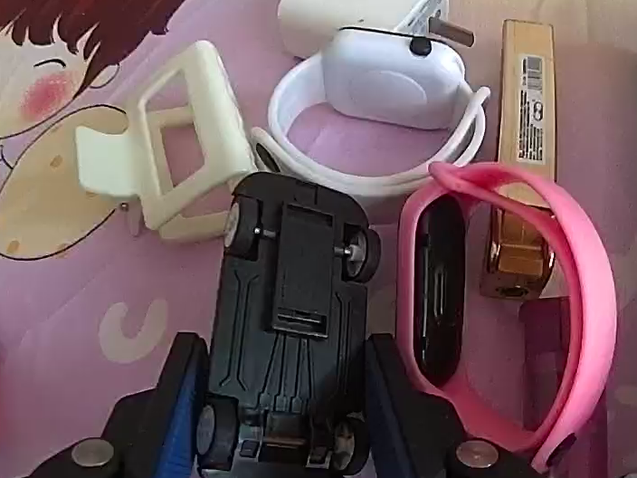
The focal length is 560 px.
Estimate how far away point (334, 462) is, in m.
0.103
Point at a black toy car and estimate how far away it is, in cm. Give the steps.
Position in the image: (279, 427)
Edge pixels: (211, 337), (362, 359)
Size in the image = √((362 - 211)² + (359 - 337)²) = 153 px
Actual size ≈ 3.1 cm
Depth = focal length × actual size / size in the image = 560 × 3.1 / 153 = 11.3 cm
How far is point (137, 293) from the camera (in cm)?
15.6
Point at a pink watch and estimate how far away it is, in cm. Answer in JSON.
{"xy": [435, 215], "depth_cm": 12.0}
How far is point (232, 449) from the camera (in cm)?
10.2
